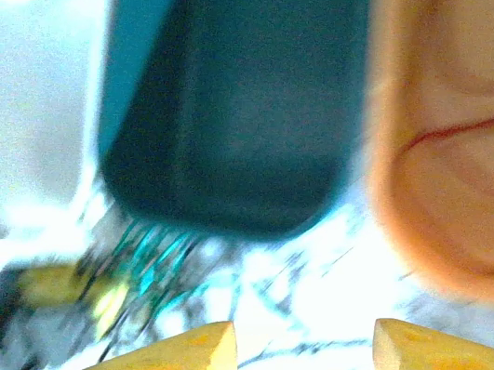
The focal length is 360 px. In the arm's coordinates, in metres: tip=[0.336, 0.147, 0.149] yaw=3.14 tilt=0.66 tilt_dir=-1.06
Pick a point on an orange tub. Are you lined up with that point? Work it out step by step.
Orange tub: pixel (437, 256)
Going straight down, the gripper lands at: (382, 283)
Error right in the picture ≈ 0.033 m
Error up in the picture ≈ 0.018 m
Picture right, in the arm's axes = (cos(yaw), sin(yaw)) = (cos(3.14), sin(3.14)) = (-1.000, 0.002)
Picture up, in the arm's axes = (-sin(yaw), cos(yaw)) = (-0.002, -1.000)
Move = error right · picture right + error up · picture up = 0.033 · (-1.000, 0.002) + 0.018 · (-0.002, -1.000) = (-0.033, -0.018) m
Goal = tip + move = (0.336, 0.147) + (-0.033, -0.018) = (0.303, 0.129) m
Length of the move = √((-0.033)² + (-0.018)²) = 0.038 m
Lined up (within 0.02 m)? 0.038 ≥ 0.02, so no
